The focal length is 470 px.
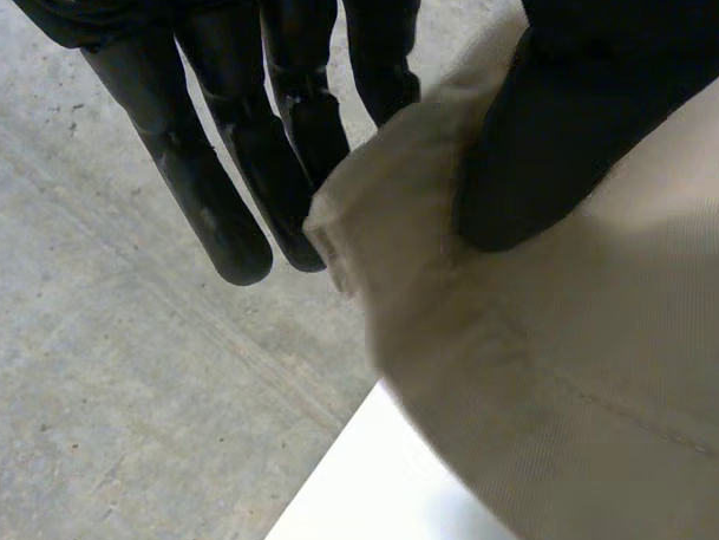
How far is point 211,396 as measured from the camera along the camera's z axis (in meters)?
0.442

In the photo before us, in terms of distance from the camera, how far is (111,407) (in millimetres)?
415

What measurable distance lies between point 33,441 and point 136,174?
26.5 cm

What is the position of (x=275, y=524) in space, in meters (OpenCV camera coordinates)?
(-0.077, 0.235, 0.423)

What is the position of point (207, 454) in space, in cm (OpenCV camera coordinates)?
(-14.1, 17.0, 42.6)

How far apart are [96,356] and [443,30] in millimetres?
618

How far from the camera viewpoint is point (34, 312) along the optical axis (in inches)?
16.49

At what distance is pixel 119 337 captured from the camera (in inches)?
17.07

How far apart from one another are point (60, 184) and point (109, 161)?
5.1cm

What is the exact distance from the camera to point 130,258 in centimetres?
45.7

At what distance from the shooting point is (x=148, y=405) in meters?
0.423

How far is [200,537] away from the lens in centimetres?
40.4

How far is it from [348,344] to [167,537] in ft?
0.784

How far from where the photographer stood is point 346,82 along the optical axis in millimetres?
596

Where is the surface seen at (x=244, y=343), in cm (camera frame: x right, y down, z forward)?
(-11.5, 7.4, 46.5)

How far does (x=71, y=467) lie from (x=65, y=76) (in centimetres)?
39.2

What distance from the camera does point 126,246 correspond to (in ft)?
1.508

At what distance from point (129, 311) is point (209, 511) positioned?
0.652 ft
